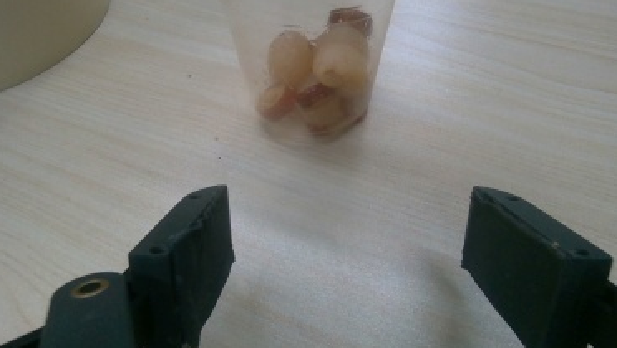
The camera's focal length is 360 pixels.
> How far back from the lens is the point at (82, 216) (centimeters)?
13.3 centimeters
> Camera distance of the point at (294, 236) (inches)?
5.0 inches
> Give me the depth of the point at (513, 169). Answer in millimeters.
136 millimeters
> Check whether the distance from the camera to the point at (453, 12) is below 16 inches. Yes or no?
yes
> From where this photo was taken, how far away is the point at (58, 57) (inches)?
7.0 inches
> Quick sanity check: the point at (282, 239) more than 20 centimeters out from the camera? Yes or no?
no
